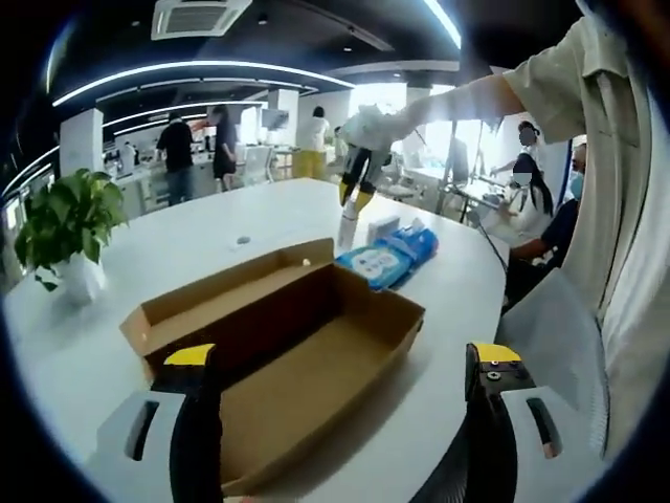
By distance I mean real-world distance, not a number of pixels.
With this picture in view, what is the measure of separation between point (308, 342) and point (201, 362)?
0.233m

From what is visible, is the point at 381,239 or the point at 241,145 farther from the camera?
the point at 241,145

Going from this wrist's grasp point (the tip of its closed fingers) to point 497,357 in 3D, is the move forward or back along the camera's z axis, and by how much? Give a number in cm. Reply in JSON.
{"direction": "back", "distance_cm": 4.7}

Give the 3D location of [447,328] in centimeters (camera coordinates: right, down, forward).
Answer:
(17.9, 13.5, 33.1)

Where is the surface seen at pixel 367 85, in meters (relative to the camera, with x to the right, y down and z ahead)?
(0.633, -4.152, 4.462)

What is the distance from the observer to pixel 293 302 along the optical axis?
284mm

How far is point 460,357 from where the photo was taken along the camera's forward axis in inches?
10.82

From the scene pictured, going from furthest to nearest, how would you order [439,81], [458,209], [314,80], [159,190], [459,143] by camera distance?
[314,80]
[439,81]
[458,209]
[159,190]
[459,143]

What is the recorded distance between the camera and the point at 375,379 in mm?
189

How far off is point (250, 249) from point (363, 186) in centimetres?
31.2

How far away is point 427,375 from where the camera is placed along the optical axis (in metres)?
0.252

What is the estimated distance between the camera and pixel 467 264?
0.524m

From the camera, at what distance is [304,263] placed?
38.4 cm

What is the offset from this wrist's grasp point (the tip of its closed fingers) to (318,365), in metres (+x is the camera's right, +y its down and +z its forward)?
(-0.029, 0.102, 0.137)

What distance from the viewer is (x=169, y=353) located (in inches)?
6.17

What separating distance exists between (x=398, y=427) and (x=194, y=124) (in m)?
5.941

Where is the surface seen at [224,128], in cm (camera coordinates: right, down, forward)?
(-148.1, -151.1, 217.4)

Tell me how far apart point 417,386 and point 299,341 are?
0.575 ft

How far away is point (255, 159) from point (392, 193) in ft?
5.893

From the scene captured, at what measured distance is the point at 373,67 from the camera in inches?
135.49

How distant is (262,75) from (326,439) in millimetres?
5978

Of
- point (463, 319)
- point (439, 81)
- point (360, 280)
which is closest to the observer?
point (360, 280)

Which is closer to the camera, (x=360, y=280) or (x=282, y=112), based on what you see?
(x=360, y=280)

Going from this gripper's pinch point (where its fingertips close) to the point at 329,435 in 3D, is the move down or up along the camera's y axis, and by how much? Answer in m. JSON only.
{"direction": "down", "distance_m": 0.151}

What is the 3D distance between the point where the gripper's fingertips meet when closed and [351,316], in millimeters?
220

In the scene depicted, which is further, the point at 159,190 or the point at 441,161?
the point at 441,161

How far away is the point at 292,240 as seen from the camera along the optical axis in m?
0.570
